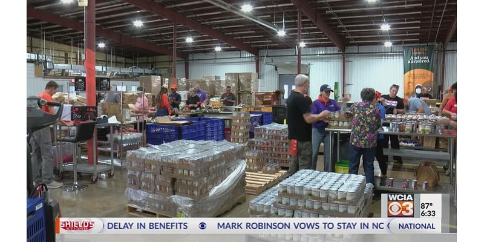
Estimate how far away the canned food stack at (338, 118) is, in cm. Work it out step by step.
Opposite edges: (328, 121), (351, 121)
Real size: about 31.8 cm
Apparent size = 351 - 328 = 23 px
Focal length: about 370 px
Distance = focal length * real size / apparent size = 370 * 31.8 / 23 = 511.6 cm
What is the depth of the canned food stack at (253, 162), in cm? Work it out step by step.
Opposite edges: (254, 149), (254, 171)
Real size: about 36.0 cm
Apparent size = 171 - 149 = 22 px
Distance = focal length * real size / apparent size = 370 * 36.0 / 22 = 605.5 cm
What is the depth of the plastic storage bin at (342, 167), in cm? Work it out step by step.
Opposite edges: (334, 167), (348, 167)
Real size: about 20.3 cm
Apparent size = 348 - 334 = 14 px
Distance = focal length * real size / apparent size = 370 * 20.3 / 14 = 536.5 cm
